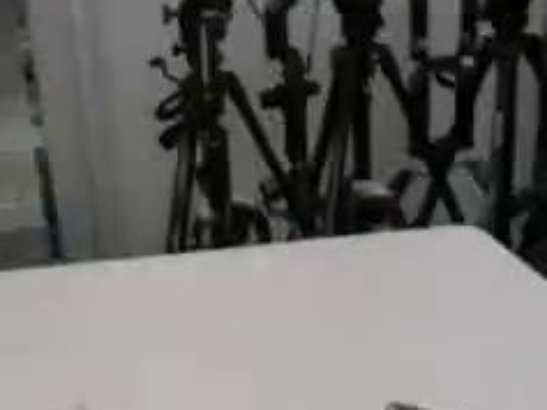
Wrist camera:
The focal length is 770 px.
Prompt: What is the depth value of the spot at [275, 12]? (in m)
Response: ~1.258 metres

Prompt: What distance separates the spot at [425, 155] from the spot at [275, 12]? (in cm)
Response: ~39.6 centimetres

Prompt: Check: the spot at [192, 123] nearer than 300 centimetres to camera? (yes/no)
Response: yes

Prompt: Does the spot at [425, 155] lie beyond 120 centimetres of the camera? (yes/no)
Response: yes

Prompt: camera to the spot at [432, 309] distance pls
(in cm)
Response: ~58.2 centimetres

